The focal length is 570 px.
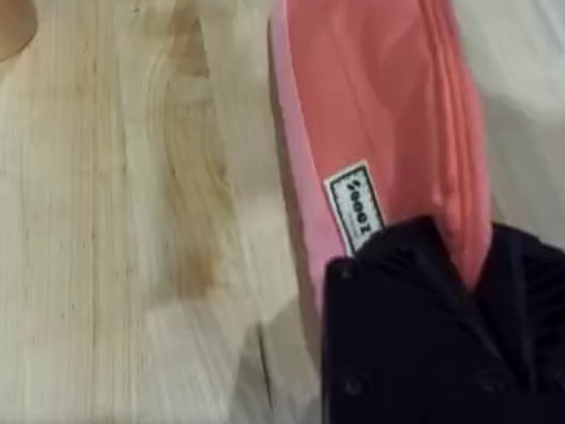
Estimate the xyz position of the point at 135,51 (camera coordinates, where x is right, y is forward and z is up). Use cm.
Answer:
(-7.7, 30.2, 8.5)

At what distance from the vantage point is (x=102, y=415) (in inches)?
8.86

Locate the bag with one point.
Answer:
(363, 107)

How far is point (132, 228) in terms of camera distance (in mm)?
259

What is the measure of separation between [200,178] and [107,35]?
0.10m

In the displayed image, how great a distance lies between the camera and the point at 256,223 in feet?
0.88

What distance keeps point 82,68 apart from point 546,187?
0.25 meters

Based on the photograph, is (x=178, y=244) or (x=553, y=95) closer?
(x=178, y=244)

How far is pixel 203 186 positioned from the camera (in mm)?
273

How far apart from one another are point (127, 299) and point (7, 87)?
12.4cm

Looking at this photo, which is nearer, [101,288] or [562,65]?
[101,288]

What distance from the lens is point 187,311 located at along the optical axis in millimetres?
246

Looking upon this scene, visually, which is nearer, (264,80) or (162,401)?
(162,401)

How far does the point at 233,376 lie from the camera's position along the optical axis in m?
0.24

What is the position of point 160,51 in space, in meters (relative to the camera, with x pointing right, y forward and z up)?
(-0.064, 0.305, 0.086)

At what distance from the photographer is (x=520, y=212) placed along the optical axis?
29.4cm

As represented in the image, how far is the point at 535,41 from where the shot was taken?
1.155 ft

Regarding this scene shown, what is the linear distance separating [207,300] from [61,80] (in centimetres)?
13.4

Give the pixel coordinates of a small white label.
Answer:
(353, 206)
